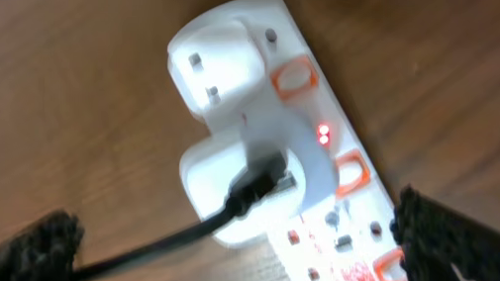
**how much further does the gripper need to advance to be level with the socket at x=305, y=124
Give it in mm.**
Around 49 mm to go.

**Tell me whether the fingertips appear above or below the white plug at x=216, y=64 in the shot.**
In the shot, the fingertips are below the white plug at x=216, y=64.

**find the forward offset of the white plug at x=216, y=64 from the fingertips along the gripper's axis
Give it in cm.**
That'd be 8.5 cm.

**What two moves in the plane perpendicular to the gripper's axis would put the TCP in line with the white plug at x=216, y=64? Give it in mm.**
It's 3 mm to the left and 26 mm up.

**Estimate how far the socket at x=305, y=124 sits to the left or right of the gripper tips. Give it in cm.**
My estimate is 3.5 cm to the right.

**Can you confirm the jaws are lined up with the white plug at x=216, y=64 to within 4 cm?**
yes

